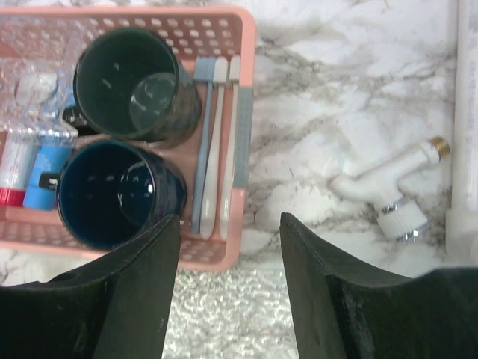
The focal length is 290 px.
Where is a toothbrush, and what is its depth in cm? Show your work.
Position in the image: (210, 196)
Opposite edges: (205, 239), (223, 57)
Size in pixels = √((223 − 205)² + (239 − 57)²) = 183 px
True size ≈ 18.8 cm
Depth = focal length × true size ÷ size in pixels = 290 × 18.8 ÷ 183 = 29.8 cm
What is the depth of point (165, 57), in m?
0.249
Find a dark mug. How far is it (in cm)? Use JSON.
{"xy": [135, 93], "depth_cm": 30.8}
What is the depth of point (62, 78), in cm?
23.3
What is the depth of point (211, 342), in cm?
30.5
